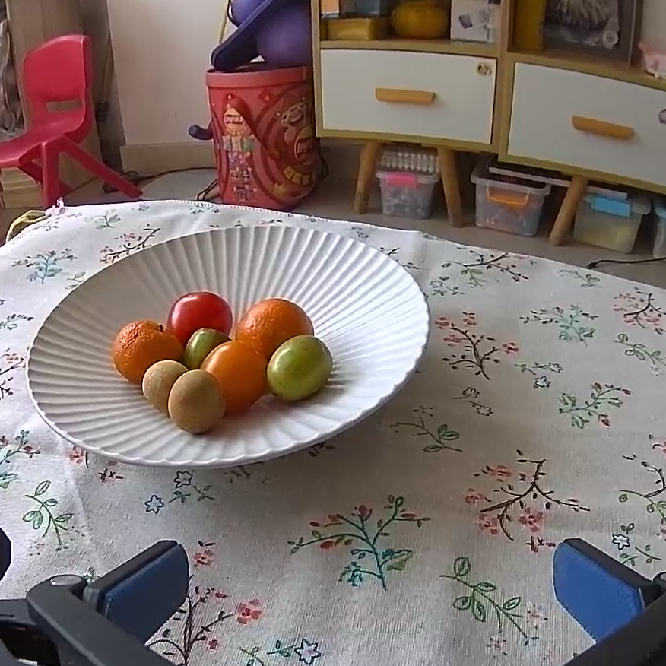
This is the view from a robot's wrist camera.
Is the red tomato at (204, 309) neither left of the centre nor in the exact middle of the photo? no
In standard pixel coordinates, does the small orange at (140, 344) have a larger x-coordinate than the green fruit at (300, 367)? no
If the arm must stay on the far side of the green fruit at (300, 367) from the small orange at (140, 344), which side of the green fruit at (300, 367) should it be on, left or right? right
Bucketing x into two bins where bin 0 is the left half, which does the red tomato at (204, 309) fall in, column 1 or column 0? column 0
